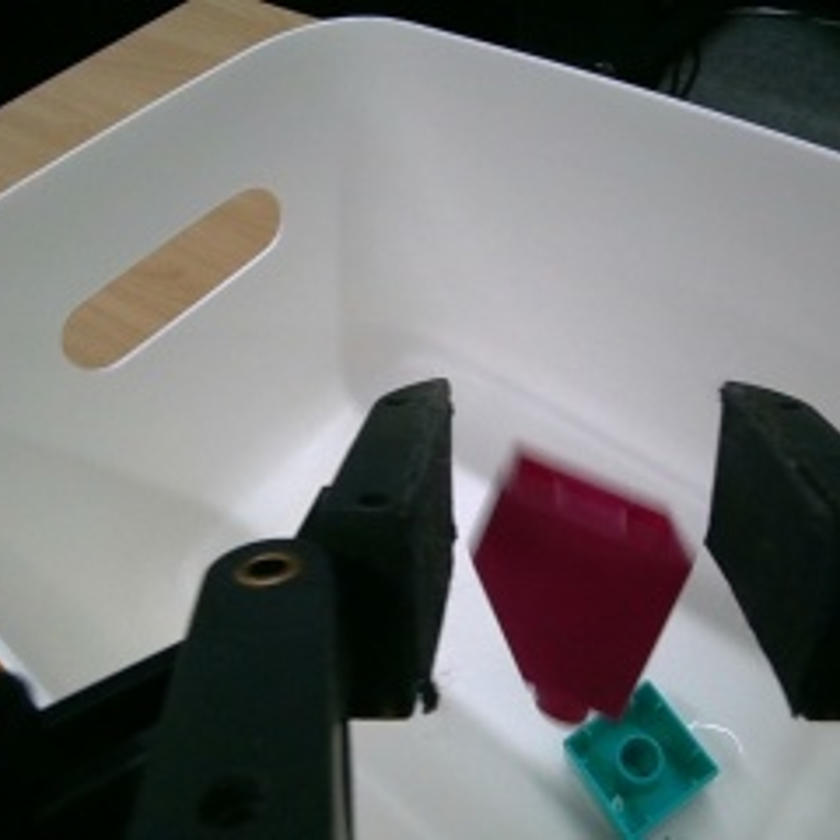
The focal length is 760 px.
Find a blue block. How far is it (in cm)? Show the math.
Location: (642, 761)
Edges: (592, 797), (684, 727)
Span in pixels = √((684 - 592)² + (797 - 727)²) = 116 px
Actual span ≈ 3.3 cm
Distance = focal length · actual span / span in pixels = 760 · 3.3 / 116 = 21.6 cm
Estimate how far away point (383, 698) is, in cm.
7.9
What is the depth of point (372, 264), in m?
0.30
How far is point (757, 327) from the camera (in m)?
0.22
